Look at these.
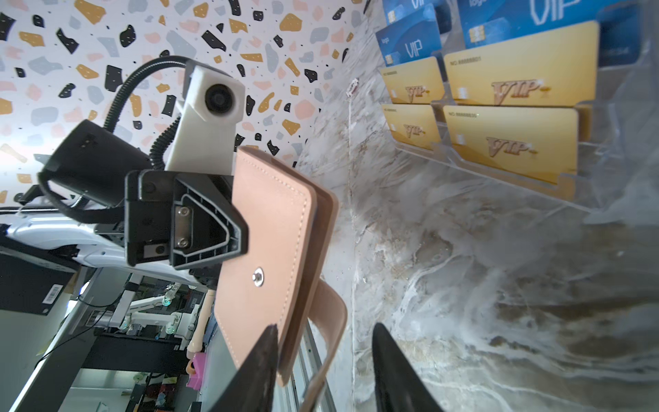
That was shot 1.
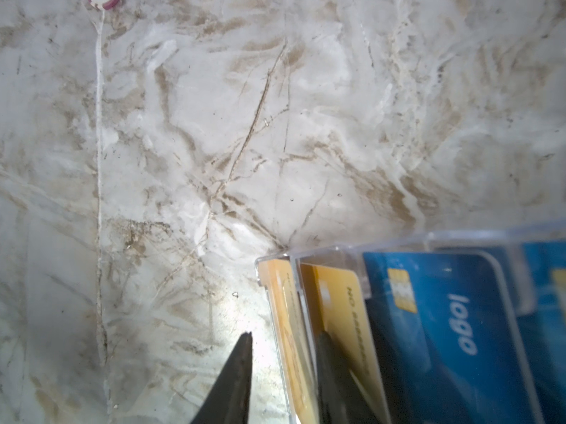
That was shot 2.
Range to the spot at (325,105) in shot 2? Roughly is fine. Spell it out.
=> one hundred forty-six millimetres
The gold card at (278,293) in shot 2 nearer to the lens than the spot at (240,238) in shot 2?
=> yes
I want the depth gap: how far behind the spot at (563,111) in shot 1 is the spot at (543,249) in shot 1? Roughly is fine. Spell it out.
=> twenty-eight millimetres
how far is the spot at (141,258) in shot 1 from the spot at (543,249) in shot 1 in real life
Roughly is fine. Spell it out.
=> two hundred sixty-six millimetres
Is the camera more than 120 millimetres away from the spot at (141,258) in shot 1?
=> yes
